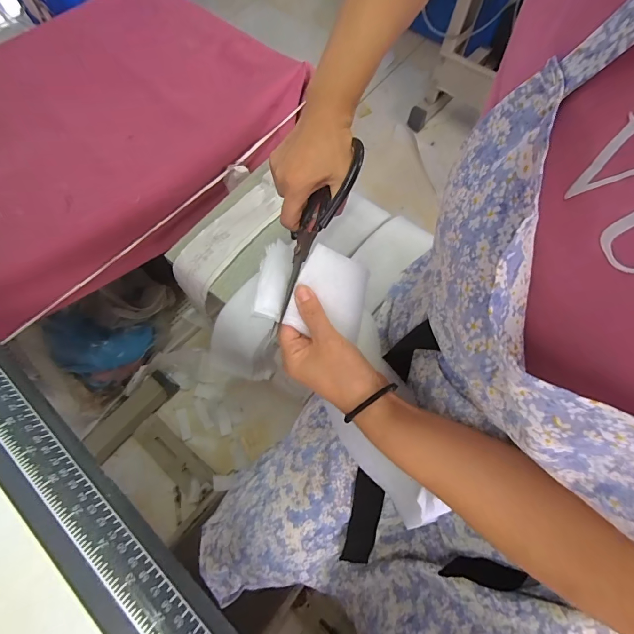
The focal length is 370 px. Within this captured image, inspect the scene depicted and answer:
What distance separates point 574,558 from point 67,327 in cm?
89.1

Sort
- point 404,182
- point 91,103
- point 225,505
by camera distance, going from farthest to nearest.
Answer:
point 404,182 → point 91,103 → point 225,505

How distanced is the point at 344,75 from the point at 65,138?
0.539 meters

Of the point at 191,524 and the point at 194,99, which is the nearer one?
the point at 194,99

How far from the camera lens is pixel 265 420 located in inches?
36.68

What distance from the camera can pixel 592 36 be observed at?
0.148 m

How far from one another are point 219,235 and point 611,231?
0.539 metres

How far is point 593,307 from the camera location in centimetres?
16.4

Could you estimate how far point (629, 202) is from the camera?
0.147 meters

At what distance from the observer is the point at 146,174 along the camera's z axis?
582mm

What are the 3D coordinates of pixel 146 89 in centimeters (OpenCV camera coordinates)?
(-31.8, -42.3, 63.8)

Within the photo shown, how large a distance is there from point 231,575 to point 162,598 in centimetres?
24.5

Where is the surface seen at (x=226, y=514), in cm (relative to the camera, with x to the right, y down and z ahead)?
(-11.1, 23.7, 46.2)

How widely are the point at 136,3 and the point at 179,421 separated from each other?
2.984 ft

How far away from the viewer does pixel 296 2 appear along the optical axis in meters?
1.640

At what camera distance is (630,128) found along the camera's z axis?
0.144 m

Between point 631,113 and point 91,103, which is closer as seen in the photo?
point 631,113

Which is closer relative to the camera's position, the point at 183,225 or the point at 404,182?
the point at 183,225

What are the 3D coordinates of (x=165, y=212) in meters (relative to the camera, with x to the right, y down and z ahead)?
(-0.265, -0.184, 0.615)

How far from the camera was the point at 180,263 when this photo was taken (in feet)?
1.940

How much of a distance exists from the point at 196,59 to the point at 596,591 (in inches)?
34.23

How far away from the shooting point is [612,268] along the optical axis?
0.513ft

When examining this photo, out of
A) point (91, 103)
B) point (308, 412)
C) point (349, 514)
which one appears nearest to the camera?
point (349, 514)
